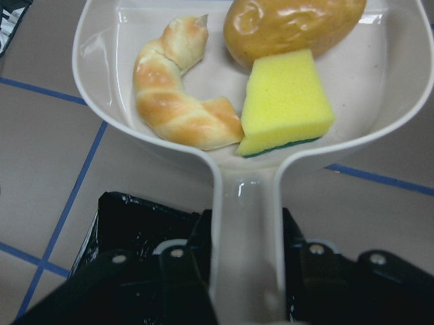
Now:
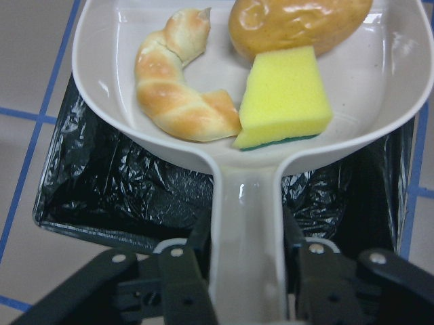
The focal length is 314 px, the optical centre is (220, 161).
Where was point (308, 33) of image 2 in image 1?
moved
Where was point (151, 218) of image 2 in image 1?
out of view
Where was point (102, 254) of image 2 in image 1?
on the gripper
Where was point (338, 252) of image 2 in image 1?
on the gripper
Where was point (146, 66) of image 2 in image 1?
moved
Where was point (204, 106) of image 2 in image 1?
moved
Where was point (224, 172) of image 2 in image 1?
moved
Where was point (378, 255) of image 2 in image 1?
on the gripper
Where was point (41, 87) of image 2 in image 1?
[44, 228]
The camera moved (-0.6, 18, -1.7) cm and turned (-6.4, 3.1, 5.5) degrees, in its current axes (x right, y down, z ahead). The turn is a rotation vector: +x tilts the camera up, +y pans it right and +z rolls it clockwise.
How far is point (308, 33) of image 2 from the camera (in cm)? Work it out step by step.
In image 1: it moved, so can't triangulate
Depth ≈ 18.3 cm
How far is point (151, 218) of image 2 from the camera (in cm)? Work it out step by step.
In image 1: out of view, so can't triangulate
Depth ≈ 38.1 cm
